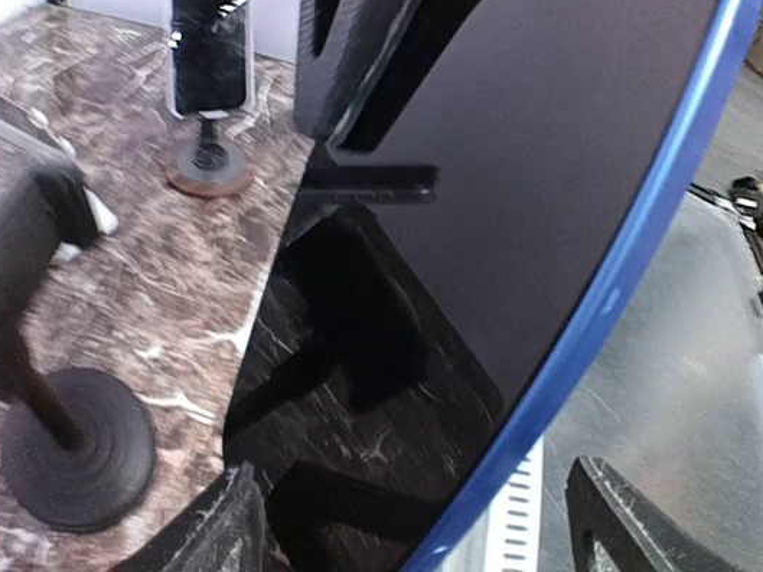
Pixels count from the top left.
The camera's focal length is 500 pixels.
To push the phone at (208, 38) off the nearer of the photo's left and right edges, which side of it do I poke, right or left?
right

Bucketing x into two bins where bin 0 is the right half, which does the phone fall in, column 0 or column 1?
column 1

